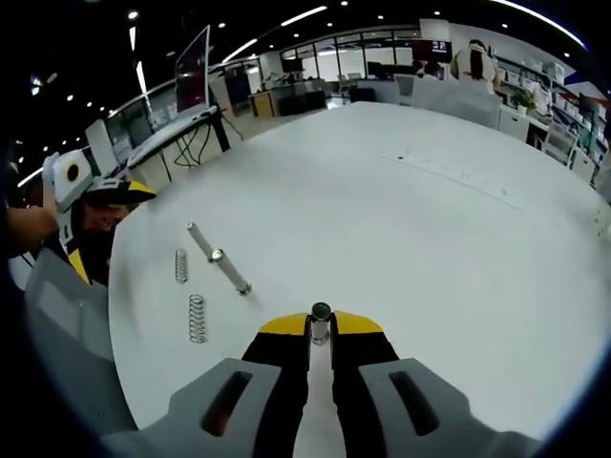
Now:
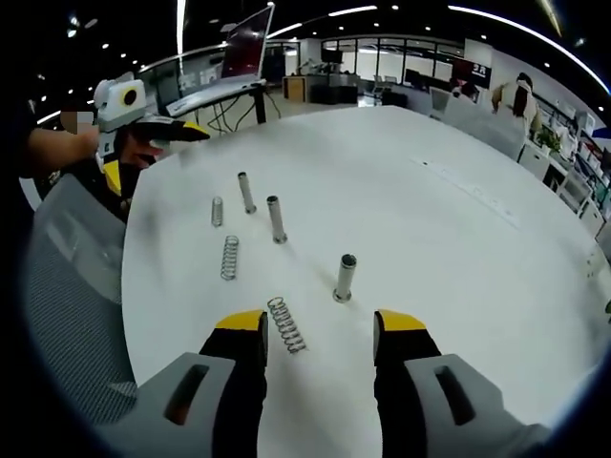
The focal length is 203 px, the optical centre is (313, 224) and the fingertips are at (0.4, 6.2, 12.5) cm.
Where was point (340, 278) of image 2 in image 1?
[314, 328]
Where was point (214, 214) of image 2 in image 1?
[177, 269]
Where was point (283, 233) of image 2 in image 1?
[245, 284]
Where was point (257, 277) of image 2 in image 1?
[226, 335]
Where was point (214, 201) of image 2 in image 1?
[177, 254]
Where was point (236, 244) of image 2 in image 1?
[201, 303]
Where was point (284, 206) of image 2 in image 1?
[248, 247]
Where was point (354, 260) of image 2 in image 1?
[325, 311]
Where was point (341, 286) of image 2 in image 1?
[316, 333]
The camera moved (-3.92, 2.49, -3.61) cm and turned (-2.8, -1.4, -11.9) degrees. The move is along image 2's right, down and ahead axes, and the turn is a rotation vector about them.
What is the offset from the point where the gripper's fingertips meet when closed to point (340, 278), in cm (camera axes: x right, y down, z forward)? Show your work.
Same point in image 1: (314, 328)
Lens distortion: too large to triangulate
Estimated depth ≈ 15.5 cm
Right of the camera = (x - centre x) · depth / focal length = (340 - 313) · 15.5 / 203 = 2.1 cm
Down from the camera = (y - centre y) · depth / focal length = (278 - 224) · 15.5 / 203 = 4.1 cm
From the fingertips = (right, down, depth) - fingertips = (2.1, 4.1, 15.5) - (0.4, 6.2, 12.5) = (1.7, -2.1, 3.0) cm
Would the fingertips close on that exact spot? no
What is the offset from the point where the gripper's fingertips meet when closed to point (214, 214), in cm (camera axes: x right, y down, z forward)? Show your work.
Same point in image 1: (177, 269)
Lens distortion: too large to triangulate
Estimated depth ≈ 25.9 cm
Right of the camera ≈ -13.8 cm
Down from the camera ≈ -1.4 cm
From the fingertips = (right, down, depth) - fingertips = (-13.8, -1.4, 25.9) - (0.4, 6.2, 12.5) = (-14.2, -7.6, 13.4) cm
Would the fingertips close on that exact spot? no
